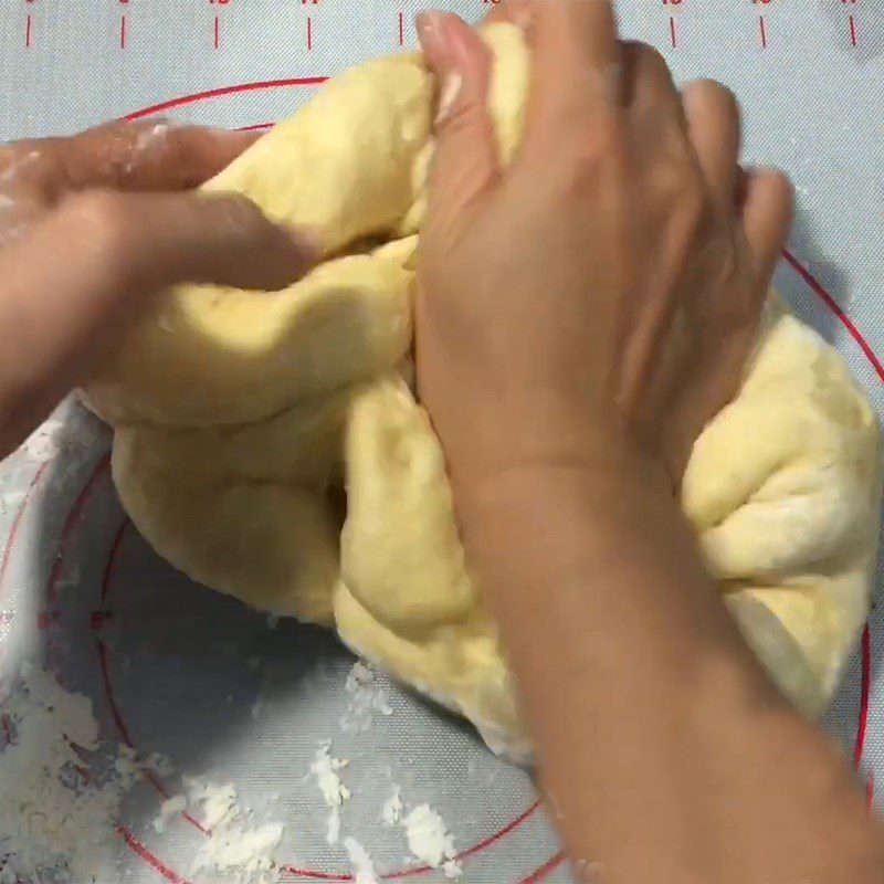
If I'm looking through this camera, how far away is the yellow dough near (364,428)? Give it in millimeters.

376 millimeters

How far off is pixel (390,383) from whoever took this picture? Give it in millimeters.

388 millimeters

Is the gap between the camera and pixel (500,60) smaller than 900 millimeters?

yes

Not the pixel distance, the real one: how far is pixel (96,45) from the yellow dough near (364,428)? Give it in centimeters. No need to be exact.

22 centimeters

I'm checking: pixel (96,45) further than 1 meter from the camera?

no

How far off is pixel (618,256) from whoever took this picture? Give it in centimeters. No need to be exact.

37 centimeters

